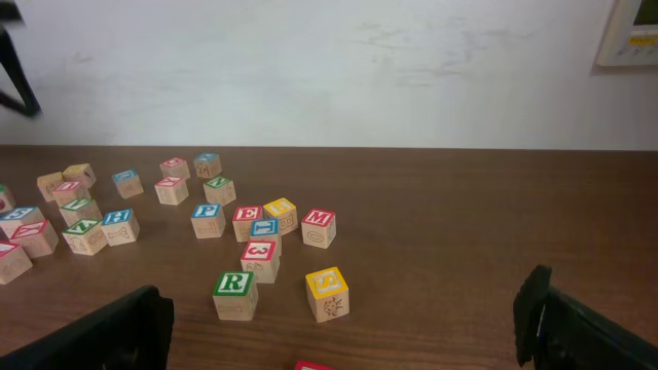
**Question:** A sideways reach starts at the yellow block at (327, 284) and ends at the red-lettered block at (35, 236). Which image direction is that, left or right?
A: left
B: right
**Answer:** A

**Question:** From the camera's view, to which side is the gripper displaced from the red-lettered block at (35, 236), right or left?
A: right
B: left
**Answer:** A

